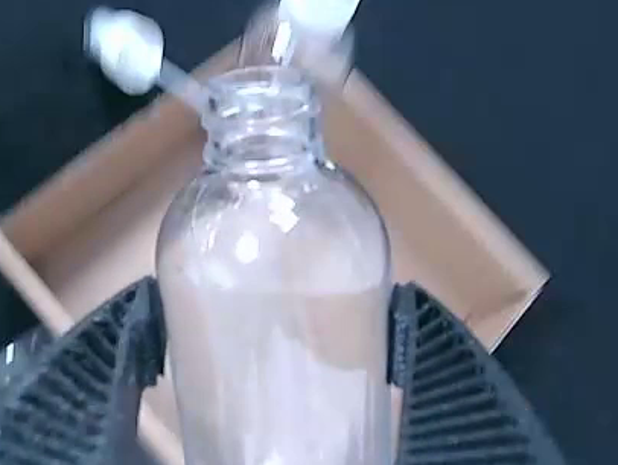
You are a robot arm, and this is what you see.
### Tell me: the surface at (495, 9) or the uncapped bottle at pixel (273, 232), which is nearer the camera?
the uncapped bottle at pixel (273, 232)

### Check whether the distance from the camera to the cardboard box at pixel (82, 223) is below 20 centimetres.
no

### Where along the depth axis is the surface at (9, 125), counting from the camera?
30.5 centimetres

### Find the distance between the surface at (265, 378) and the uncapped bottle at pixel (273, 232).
2.6 centimetres

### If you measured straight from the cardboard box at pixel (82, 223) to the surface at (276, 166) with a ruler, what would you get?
20.1 centimetres

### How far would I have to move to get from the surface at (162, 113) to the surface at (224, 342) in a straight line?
18.6 centimetres

